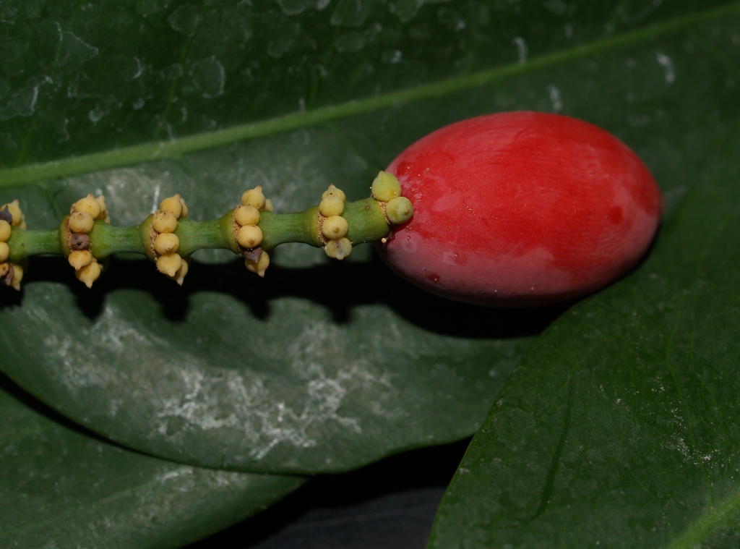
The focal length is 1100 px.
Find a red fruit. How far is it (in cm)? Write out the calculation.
Position in the image: (521, 210)
Endpoints: (379, 247), (660, 201)
Size in pixels = sqrt((660 - 379)^2 + (247 - 201)^2) = 285 px
Actual size ≈ 2.5 cm
Depth = focal length * actual size / size in pixels = 1100 * 2.5 / 285 = 9.6 cm
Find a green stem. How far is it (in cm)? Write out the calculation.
Position in the image: (207, 234)
Endpoints: (11, 246), (384, 222)
Size in pixels = sqrt((384 - 11)^2 + (246 - 222)^2) = 374 px
Actual size ≈ 3.2 cm
Depth = focal length * actual size / size in pixels = 1100 * 3.2 / 374 = 9.4 cm
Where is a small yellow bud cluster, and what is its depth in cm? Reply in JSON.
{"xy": [82, 236], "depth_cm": 9.4}
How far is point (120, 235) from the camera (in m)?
0.095
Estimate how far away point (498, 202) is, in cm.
9.3
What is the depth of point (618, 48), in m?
0.116
